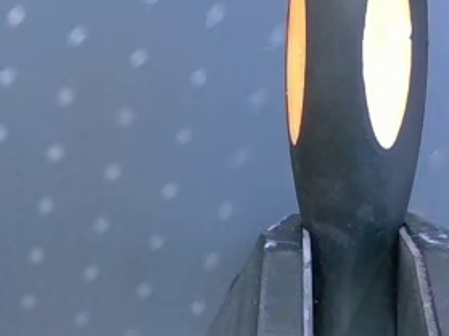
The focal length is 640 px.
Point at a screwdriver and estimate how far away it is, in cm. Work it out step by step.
Location: (358, 8)
Endpoints: (293, 173), (414, 173)
Span in pixels = 414 - 293 = 121 px
Actual span: about 2.2 cm
Distance = focal length * actual span / span in pixels = 640 * 2.2 / 121 = 11.6 cm
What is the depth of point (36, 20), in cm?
23.7
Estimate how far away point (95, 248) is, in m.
0.268
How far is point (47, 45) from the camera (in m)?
0.240
